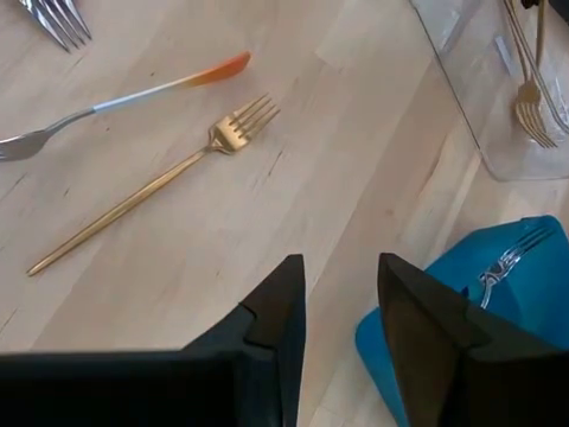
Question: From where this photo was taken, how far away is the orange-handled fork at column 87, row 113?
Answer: 24.2 centimeters.

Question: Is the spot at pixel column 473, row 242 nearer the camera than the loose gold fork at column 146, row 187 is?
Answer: No.

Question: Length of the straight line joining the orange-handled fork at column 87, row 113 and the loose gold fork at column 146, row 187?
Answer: 5.8 centimeters.

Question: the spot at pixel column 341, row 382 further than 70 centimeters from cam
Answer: No.

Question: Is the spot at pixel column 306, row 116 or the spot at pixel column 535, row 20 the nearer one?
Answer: The spot at pixel column 306, row 116.

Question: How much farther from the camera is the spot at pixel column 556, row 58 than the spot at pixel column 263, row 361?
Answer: 35.3 centimeters.

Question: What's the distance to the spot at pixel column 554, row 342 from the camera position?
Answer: 33.0 centimeters.

